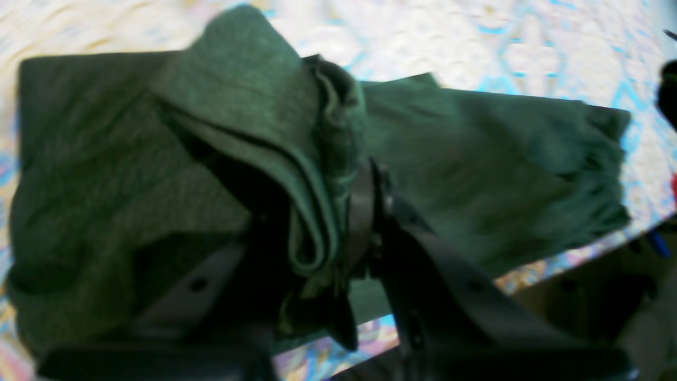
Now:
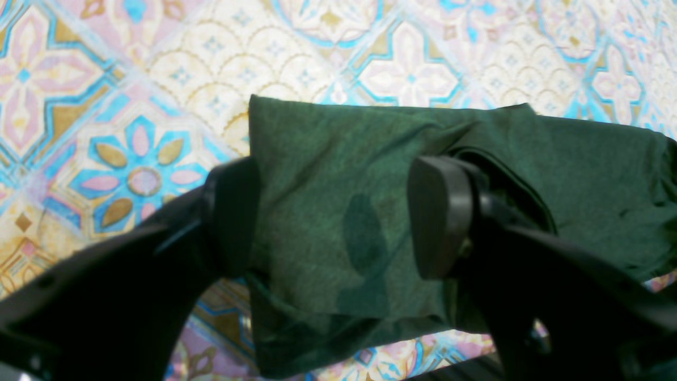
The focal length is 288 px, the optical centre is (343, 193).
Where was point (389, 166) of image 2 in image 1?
hidden
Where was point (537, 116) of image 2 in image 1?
[444, 88]
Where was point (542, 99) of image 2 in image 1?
[453, 71]
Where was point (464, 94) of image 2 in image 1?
[367, 62]
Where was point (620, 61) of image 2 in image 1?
[539, 31]
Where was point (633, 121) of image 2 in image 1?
[549, 94]
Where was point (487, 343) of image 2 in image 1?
[392, 336]
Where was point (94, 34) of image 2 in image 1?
out of view
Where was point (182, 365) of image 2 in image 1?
out of view
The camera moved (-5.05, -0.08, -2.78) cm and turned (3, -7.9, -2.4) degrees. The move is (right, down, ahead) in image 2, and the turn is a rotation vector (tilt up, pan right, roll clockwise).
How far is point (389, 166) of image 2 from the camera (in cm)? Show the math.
Match in image 1: hidden, so can't triangulate
Depth ≈ 18.1 cm
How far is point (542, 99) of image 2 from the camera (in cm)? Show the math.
Match in image 1: (453, 71)
Lens distortion: small
With the camera's turn undone = (453, 71) rotated by (-3, 7.9, 2.4) degrees = (504, 87)
Shift in x = 504 - 542 = -38 px
Pixels from centre = 504 - 343 = 161 px
Depth = (focal length × move right - pixels from centre × move ahead) / shift = (288 × (-5.05) - 161 × (-2.78)) / (-38) = (-1454.4 - (-447.58)) / (-38) = -1006.82 / (-38) = 26.5 cm
